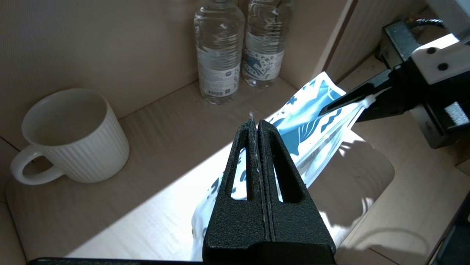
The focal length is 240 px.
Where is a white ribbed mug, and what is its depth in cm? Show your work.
Pixel: (69, 135)
Opposite edges: (67, 89), (70, 178)
Size in the image = √((70 - 67)² + (178 - 89)²) = 89 px
Actual size ≈ 11.4 cm
Depth = focal length · actual size / size in the image = 240 · 11.4 / 89 = 30.7 cm
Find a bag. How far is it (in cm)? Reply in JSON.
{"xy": [311, 118], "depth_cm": 23.4}
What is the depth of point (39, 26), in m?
0.251
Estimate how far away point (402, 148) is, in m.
1.160
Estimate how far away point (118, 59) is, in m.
0.331
